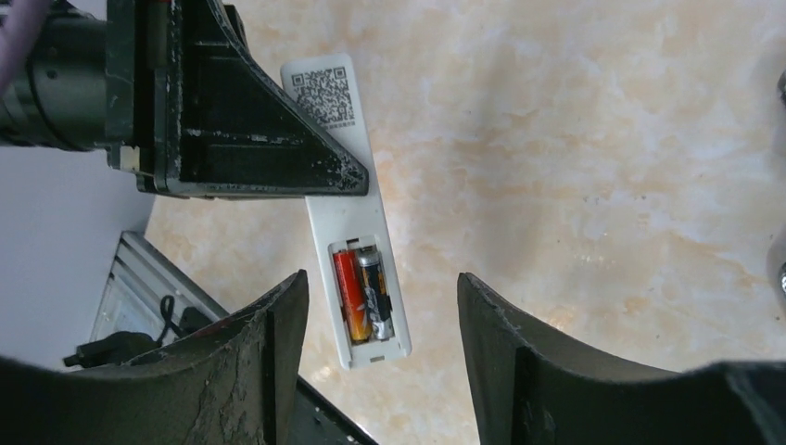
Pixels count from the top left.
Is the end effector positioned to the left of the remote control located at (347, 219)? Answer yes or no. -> no
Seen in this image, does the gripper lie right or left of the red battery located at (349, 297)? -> right
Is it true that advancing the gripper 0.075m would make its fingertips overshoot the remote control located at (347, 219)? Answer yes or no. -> yes
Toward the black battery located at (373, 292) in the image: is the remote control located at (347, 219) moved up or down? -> down
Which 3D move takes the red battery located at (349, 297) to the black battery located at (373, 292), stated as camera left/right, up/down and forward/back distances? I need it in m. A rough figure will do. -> right: 0.01m; up: 0.00m; forward: 0.00m
